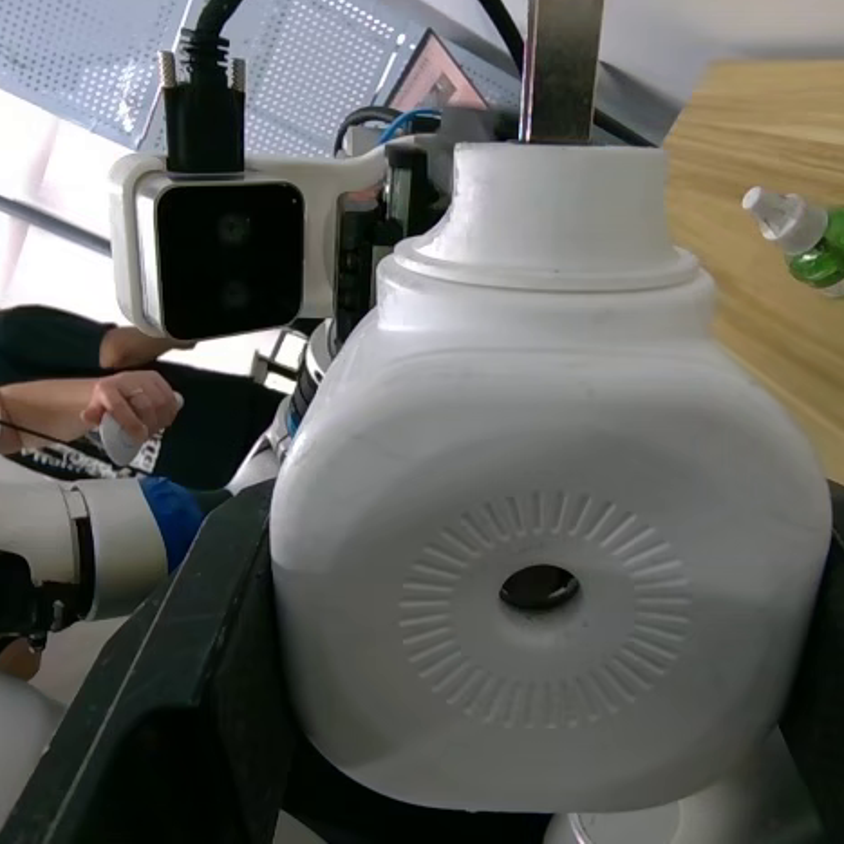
Query: Measure longest side of the white cap @ <792, 221>. [inches]
Result: Approximately 1.8 inches.
Query: What's the white cap @ <792, 221>'s width, in inches?
Result: Approximately 1.0 inches.
Query: How far into the scene is the green bottle @ <835, 248>, counting from the camera, in inches?
Result: Approximately 15.2 inches.
